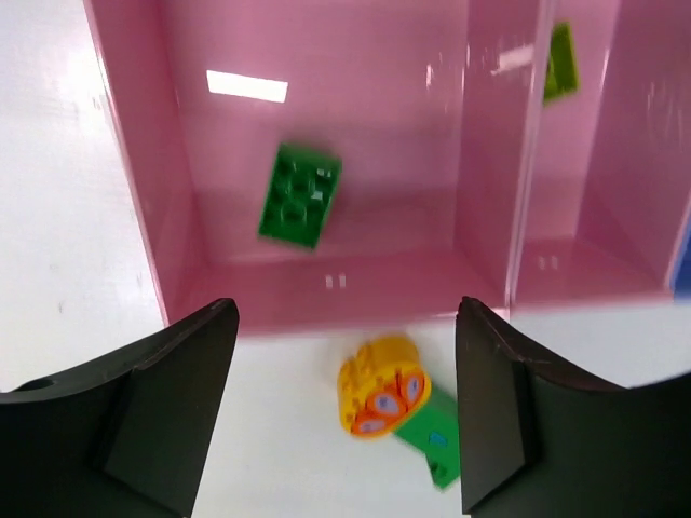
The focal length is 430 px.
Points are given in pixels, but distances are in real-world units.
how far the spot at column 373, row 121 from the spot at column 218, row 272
It's about 11.5 cm.

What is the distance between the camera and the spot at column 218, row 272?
23.2 cm from the camera.

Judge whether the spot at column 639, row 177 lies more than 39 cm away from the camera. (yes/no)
no

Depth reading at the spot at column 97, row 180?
22.0 cm, roughly.

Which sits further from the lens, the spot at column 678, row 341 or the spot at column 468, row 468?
Probably the spot at column 678, row 341.

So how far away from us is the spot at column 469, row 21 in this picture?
About 19.8 cm from the camera.

